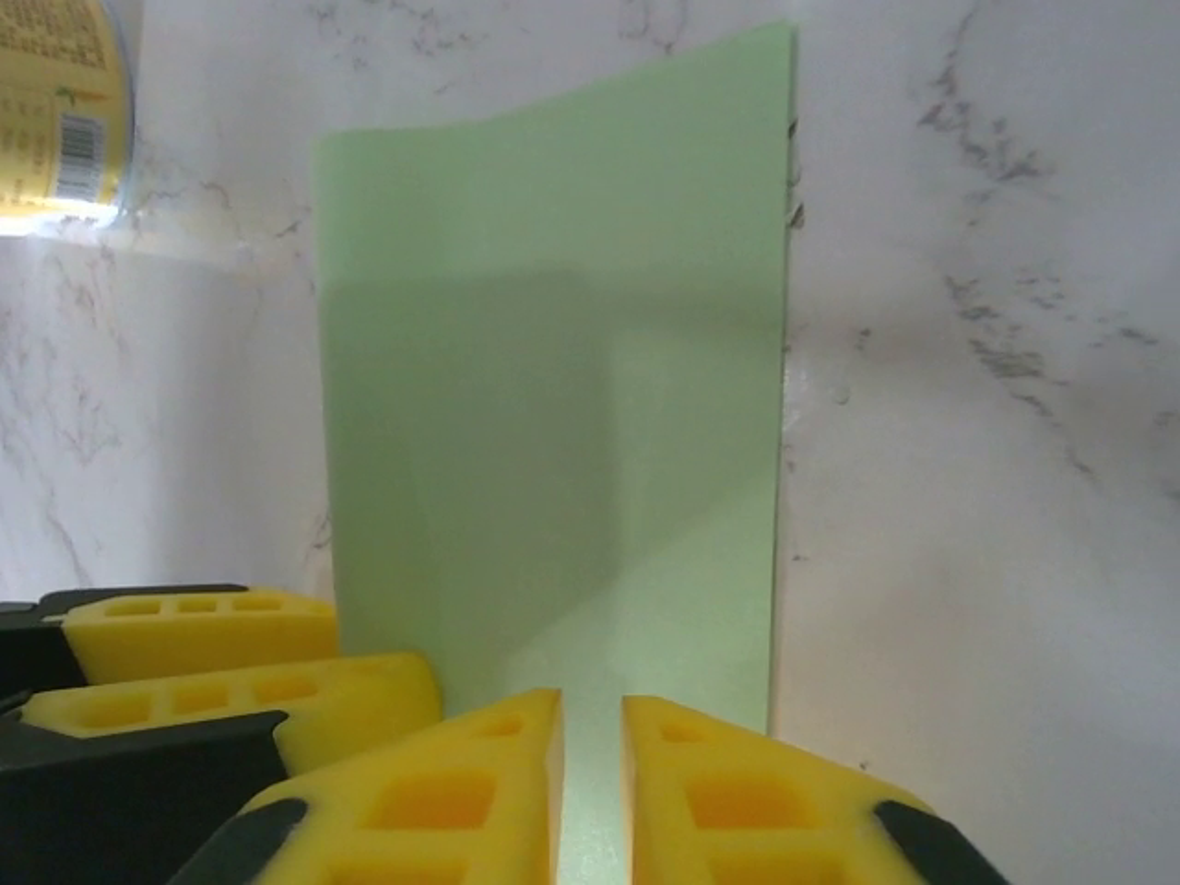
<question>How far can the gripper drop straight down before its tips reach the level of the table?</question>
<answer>18 mm</answer>
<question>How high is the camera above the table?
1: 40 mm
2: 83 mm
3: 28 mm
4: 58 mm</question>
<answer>2: 83 mm</answer>
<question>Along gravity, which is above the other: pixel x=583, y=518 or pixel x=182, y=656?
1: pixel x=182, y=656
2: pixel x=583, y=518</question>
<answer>1: pixel x=182, y=656</answer>
